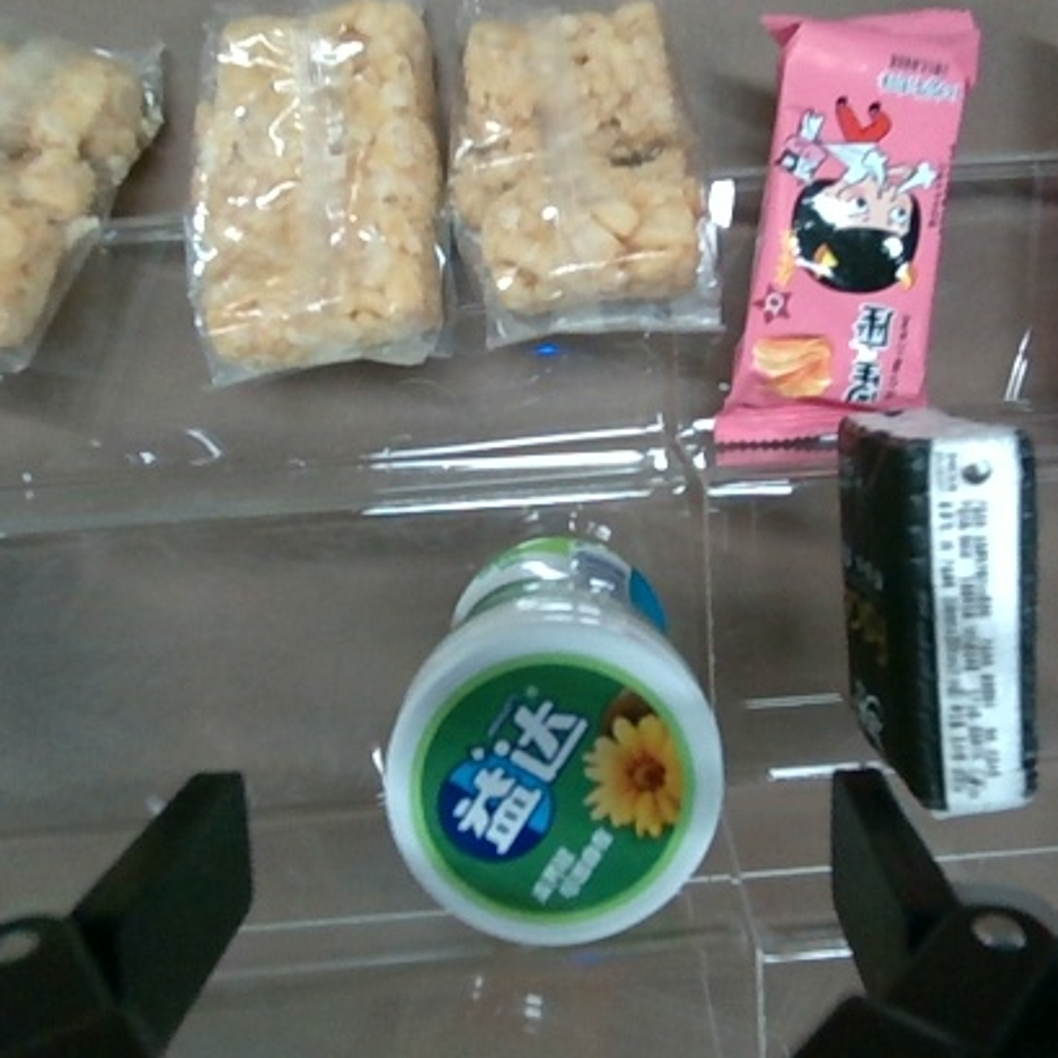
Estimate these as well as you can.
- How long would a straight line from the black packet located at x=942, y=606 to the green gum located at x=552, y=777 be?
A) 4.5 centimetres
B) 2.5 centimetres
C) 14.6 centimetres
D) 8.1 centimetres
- D)
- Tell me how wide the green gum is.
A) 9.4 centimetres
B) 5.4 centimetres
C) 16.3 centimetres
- B)
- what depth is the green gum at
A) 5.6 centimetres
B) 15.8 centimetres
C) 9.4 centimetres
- B)
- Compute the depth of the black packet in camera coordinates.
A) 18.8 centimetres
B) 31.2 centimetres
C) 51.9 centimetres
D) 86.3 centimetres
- A)
